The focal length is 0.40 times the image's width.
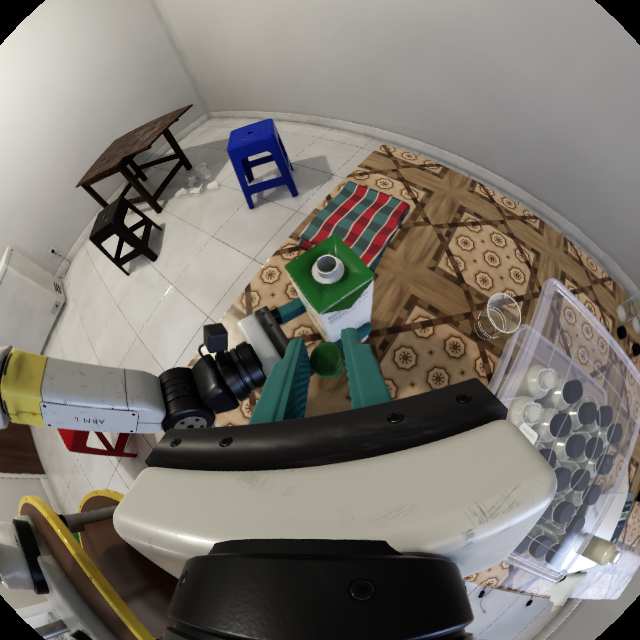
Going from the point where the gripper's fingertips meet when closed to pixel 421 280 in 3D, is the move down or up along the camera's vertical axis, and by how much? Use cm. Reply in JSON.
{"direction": "up", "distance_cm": 9.8}

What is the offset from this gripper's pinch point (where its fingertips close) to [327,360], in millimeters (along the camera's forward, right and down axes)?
(-3, 1, 9)

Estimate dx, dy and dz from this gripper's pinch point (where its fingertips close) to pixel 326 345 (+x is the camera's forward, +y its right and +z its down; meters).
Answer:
(0.001, 0.001, -0.002)

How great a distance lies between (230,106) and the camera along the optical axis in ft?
6.66

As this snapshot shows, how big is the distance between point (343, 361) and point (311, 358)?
0.02m

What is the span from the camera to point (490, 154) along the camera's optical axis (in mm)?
1141

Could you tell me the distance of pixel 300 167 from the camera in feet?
5.21

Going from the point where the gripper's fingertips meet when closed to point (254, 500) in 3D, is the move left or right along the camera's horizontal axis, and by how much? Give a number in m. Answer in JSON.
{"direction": "left", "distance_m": 0.018}

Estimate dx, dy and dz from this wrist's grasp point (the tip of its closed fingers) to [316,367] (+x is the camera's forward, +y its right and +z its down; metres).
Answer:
(-0.004, -0.007, 0.014)

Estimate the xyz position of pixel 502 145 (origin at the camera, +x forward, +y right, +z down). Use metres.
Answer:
(1.024, 1.136, -1.086)

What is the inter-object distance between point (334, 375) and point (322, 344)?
0.02 meters

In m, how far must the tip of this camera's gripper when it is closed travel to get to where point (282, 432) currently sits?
0.12

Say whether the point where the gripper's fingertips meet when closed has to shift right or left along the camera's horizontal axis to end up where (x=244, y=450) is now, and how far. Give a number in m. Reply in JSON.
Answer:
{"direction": "left", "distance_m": 0.025}

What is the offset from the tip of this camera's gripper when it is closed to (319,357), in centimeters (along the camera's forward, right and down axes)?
(-0.1, -0.4, 0.7)

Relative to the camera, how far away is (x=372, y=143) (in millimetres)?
1598

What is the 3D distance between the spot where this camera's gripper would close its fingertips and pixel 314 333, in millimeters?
277

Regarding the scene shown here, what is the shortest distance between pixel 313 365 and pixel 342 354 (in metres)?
0.02

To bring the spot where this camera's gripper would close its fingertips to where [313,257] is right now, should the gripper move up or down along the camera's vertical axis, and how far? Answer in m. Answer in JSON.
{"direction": "up", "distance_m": 0.084}

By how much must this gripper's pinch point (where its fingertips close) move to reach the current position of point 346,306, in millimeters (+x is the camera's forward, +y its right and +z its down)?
(68, 22, -34)

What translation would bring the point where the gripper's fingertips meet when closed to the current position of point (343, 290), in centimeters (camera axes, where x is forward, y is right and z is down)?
(5.1, 1.8, -4.8)
